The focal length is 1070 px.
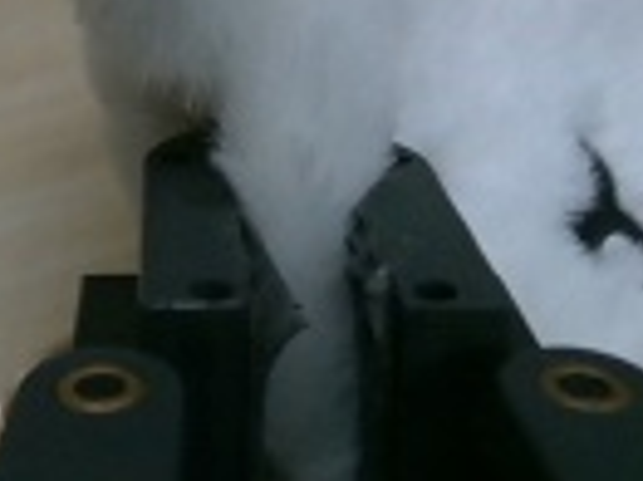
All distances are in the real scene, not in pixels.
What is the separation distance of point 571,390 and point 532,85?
5.7 cm

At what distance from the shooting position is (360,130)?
3.87 inches

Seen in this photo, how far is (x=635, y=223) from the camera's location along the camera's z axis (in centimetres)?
12.2

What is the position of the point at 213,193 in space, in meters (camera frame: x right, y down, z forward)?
(-0.010, -0.004, 0.095)

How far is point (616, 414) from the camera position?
7.1cm

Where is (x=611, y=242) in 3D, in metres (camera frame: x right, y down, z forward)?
(0.030, 0.000, 0.118)

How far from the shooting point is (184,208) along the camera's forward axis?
0.302ft

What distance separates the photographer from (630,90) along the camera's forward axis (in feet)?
0.435

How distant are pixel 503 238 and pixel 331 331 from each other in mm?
25

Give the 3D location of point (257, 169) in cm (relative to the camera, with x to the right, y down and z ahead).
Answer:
(-0.6, -0.6, 9.6)

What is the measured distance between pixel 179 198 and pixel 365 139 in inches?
0.71

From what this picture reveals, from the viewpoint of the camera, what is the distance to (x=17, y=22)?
0.170 meters

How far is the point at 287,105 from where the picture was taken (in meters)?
0.096

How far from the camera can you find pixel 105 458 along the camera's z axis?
64 millimetres

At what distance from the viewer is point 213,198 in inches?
3.71
